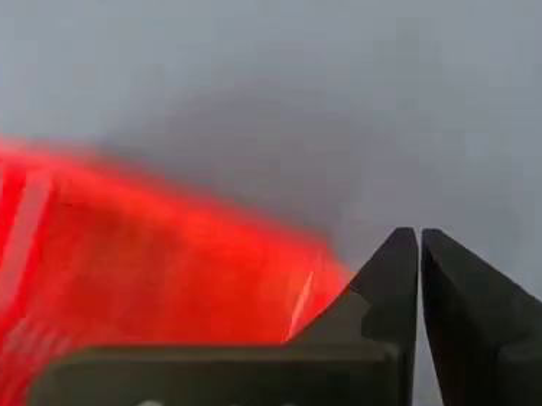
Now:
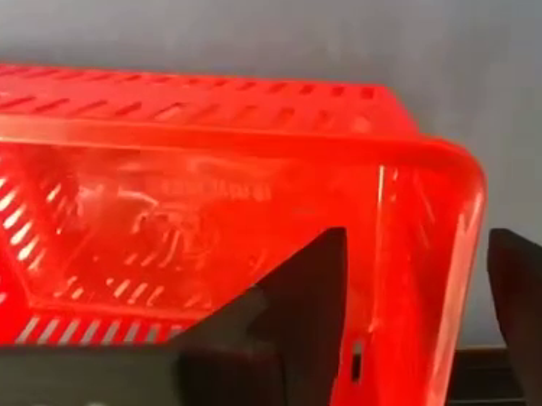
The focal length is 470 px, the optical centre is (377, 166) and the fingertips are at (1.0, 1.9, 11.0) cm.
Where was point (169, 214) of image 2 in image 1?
[128, 296]
